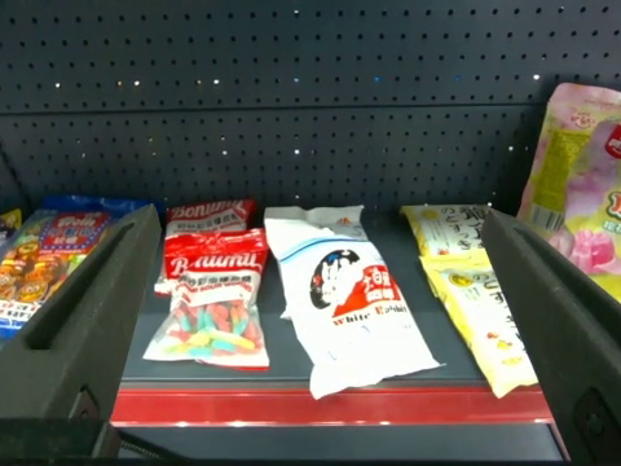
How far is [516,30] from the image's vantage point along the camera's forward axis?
515 millimetres

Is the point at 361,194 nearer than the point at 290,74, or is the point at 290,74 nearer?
the point at 290,74

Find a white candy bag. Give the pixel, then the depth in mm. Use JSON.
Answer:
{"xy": [351, 304], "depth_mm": 465}

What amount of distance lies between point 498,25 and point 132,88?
0.445 metres

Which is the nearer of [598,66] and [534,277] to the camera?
[534,277]

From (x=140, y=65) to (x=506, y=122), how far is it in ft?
1.561

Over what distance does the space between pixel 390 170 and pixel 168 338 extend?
0.377 m

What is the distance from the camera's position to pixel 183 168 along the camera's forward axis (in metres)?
0.605

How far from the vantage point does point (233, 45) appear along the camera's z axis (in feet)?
1.665

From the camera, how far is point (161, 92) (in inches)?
21.10

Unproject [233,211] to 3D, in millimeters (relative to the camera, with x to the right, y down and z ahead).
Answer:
(-111, -29, 610)

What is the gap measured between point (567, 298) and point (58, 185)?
67.2cm

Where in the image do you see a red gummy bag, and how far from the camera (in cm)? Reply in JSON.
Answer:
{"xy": [208, 304], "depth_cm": 47.8}

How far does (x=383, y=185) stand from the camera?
641 mm

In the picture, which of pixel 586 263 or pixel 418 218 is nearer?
pixel 586 263

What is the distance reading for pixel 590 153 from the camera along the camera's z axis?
50.2 cm

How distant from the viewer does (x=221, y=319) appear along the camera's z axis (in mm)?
469

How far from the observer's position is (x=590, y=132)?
0.560 meters

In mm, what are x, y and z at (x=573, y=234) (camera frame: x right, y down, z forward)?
(311, 3, 523)
